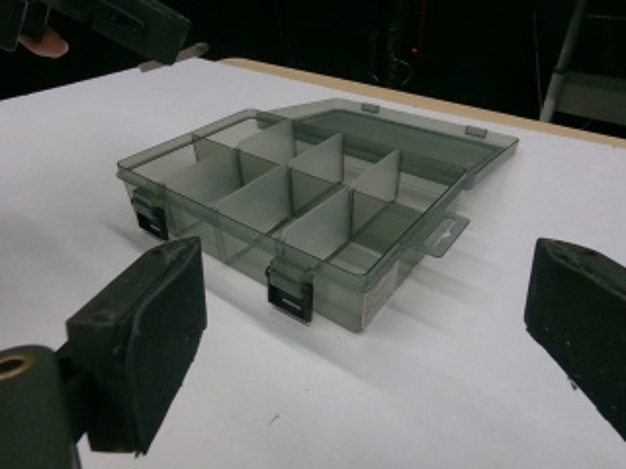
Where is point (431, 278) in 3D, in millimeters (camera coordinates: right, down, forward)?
(70, 26, 248)

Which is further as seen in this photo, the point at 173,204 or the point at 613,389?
the point at 173,204

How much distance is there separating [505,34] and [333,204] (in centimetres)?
166.3

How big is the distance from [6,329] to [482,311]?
0.250m

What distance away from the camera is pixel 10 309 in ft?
0.773

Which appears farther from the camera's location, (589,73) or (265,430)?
(589,73)

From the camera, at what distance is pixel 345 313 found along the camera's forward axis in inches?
8.35

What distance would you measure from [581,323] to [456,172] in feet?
0.685

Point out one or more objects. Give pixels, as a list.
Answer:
- box [306,202]

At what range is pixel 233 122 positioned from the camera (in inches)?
13.96

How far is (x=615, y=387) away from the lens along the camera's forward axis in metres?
0.072

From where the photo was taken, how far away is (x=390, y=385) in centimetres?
19.1

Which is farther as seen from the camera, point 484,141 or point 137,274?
point 484,141

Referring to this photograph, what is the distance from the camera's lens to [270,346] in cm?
21.1

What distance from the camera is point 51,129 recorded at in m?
0.440

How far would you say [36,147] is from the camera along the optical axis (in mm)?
406

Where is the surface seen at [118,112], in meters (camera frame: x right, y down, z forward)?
(-0.216, -0.136, 0.479)

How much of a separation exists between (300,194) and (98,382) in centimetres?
23.0
